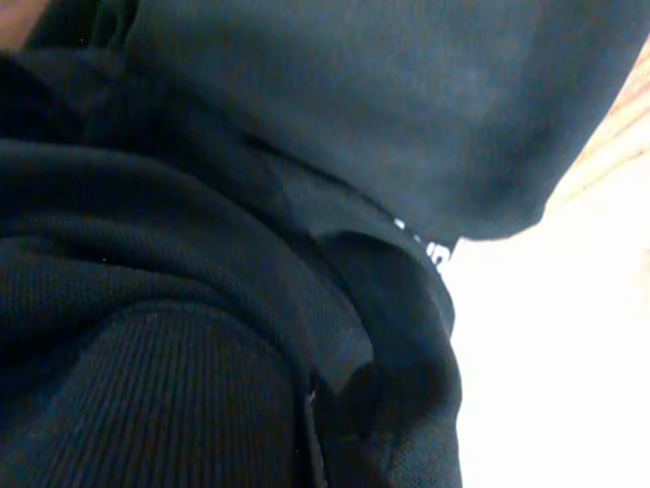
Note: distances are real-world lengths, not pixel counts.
spatial distance pixel (615,438) to pixel (325,107): 19.6 centimeters
nearer to lens (pixel (325,107) / pixel (615,438)): pixel (325,107)
measured depth of pixel (620,424): 20.7 centimeters
pixel (559,279) distance to camera: 19.2 centimeters
distant one of pixel (211,145), pixel (470,320): pixel (470,320)
pixel (559,279) distance from pixel (557,349): 3.0 centimeters
Euclidean pixel (211,145)–pixel (470,320): 12.6 centimeters
pixel (557,349) depth (from camera): 19.7 centimeters
